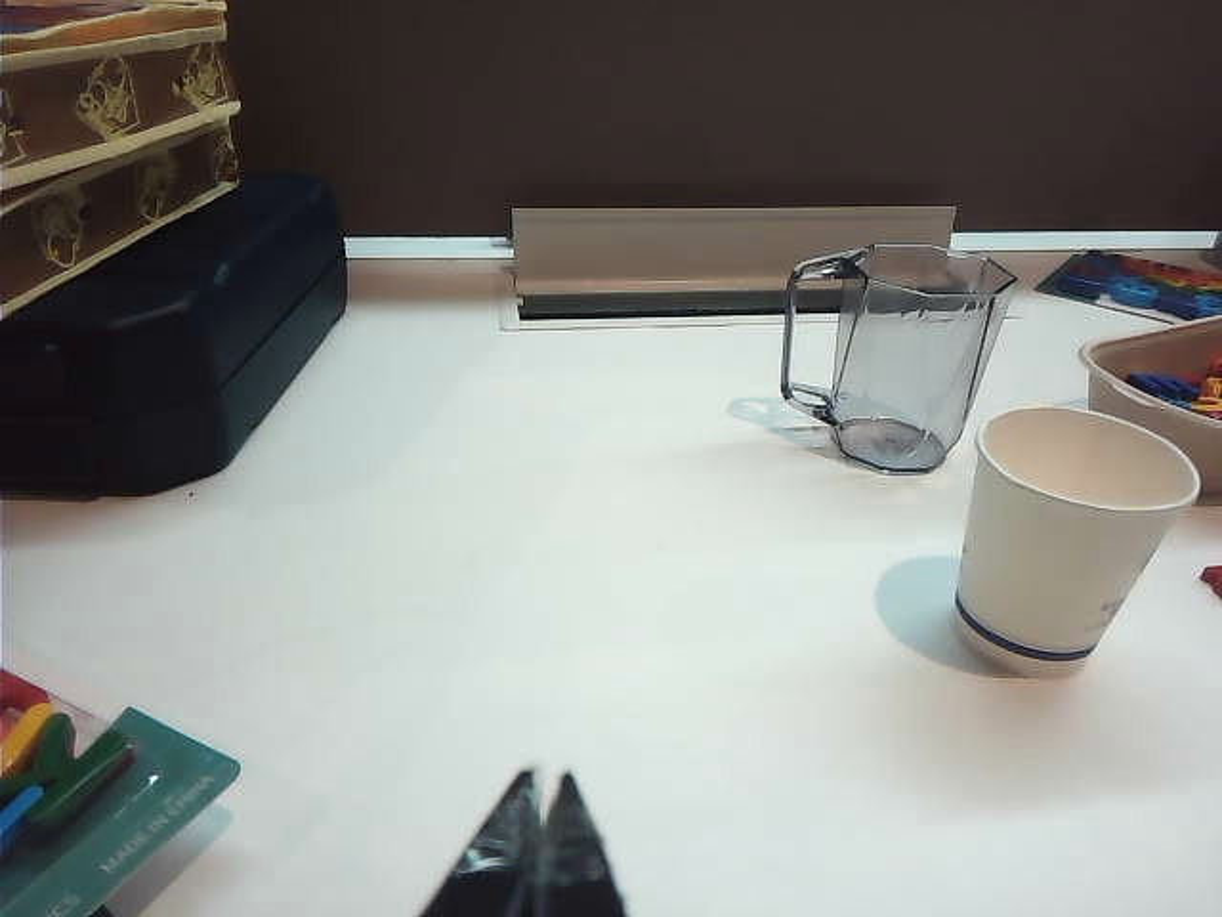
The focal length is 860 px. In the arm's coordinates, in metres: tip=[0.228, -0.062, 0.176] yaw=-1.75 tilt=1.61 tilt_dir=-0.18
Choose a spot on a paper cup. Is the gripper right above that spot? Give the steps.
Paper cup: at (1068, 545)
Spot straight below the gripper: below the image
Gap right in the image ≈ 0.158 m
Gap up in the image ≈ 0.184 m
Image right, in the arm's axes = (cos(yaw), sin(yaw)) = (cos(-1.75), sin(-1.75)) = (-0.178, -0.984)
Image up, in the arm's axes = (-sin(yaw), cos(yaw)) = (0.984, -0.178)
Move = gap right × image right + gap up × image up = 0.158 × (-0.178, -0.984) + 0.184 × (0.984, -0.178) = (0.153, -0.188) m
New position = tip + move = (0.228, -0.062) + (0.153, -0.188) = (0.381, -0.250) m
Distance to move = √(0.153² + (-0.188)²) = 0.242 m
Lined up (within 0.02 m)? 0.242 ≥ 0.02, so no
